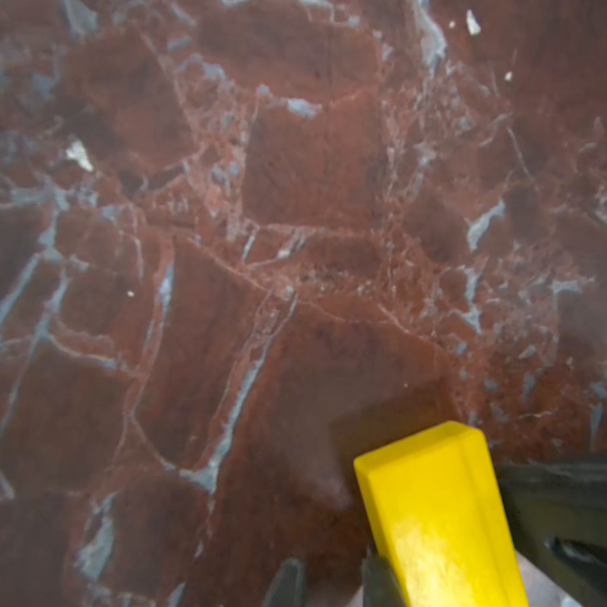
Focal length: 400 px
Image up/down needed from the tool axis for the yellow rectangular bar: up
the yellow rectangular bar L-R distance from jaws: right by 20 mm
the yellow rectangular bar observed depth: 89 mm
